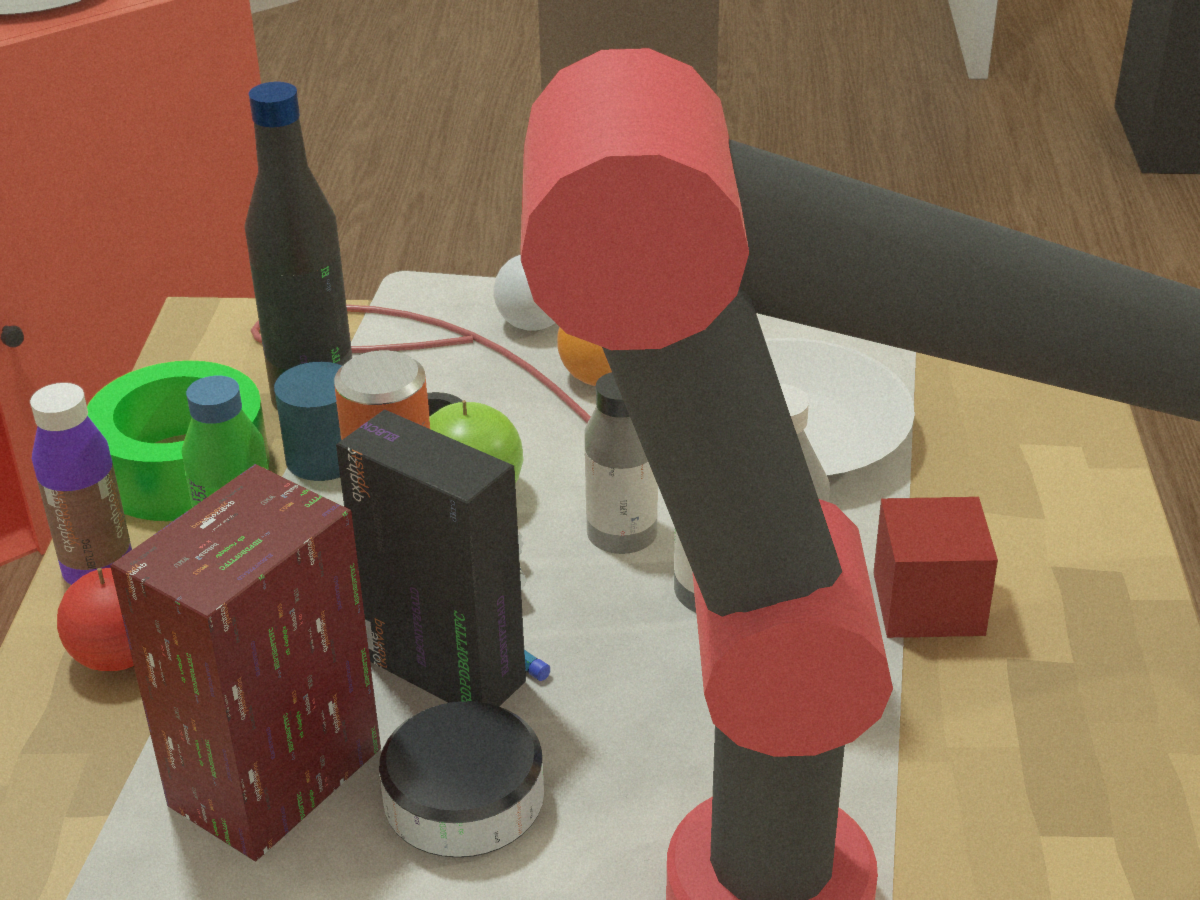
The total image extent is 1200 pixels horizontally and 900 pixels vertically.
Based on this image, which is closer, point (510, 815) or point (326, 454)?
point (510, 815)

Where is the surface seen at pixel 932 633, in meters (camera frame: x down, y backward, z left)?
(0.107, -1.027, -0.195)

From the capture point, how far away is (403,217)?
3.096 meters

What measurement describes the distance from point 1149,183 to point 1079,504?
7.222ft

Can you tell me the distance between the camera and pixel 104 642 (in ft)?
3.226

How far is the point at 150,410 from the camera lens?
118.1 cm

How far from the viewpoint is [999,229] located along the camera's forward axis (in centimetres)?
72.9

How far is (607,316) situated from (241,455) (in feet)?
1.503

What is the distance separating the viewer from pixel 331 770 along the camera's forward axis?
3.047ft

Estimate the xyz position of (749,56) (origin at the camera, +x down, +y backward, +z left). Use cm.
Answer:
(-81.2, -361.8, -30.8)

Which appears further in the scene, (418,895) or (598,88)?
(418,895)

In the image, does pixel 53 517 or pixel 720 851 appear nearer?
pixel 720 851

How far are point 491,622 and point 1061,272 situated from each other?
369 mm

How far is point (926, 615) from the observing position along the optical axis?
101.9 centimetres

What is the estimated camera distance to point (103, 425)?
113.0 cm

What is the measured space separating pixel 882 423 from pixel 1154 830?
358 millimetres

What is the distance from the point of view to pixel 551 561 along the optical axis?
108.9 centimetres
